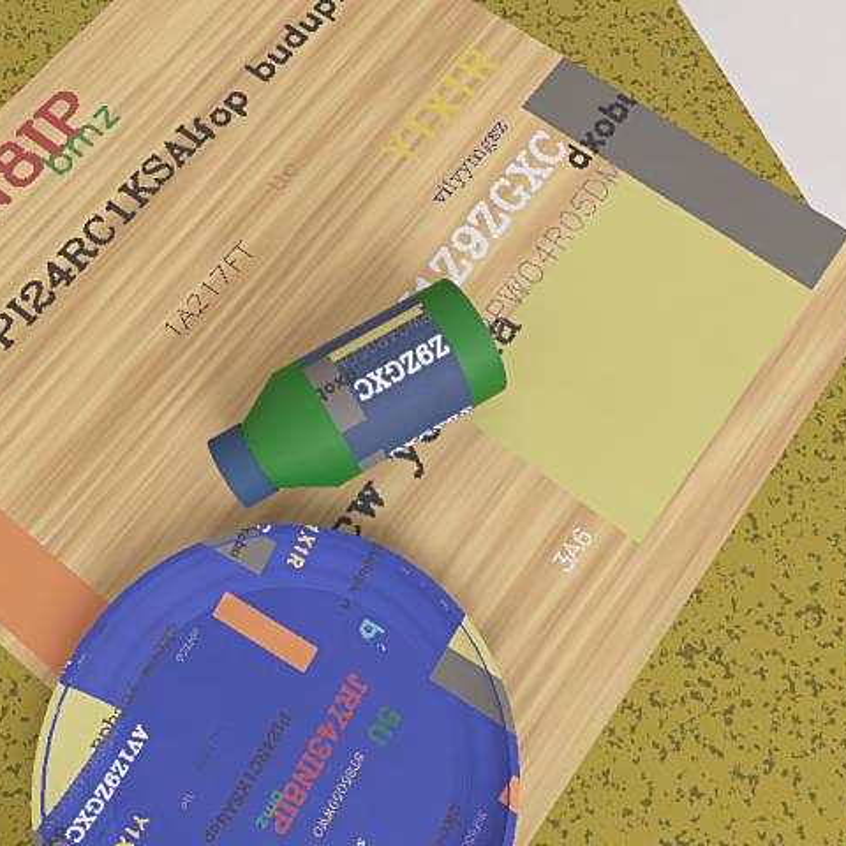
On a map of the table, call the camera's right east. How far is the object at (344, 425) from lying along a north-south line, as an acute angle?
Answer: 60 deg
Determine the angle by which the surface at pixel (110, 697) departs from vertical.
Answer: 70 deg
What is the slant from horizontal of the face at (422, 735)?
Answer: 0 deg
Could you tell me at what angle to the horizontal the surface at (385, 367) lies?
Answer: 4 deg
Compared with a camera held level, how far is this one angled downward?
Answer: 76 deg
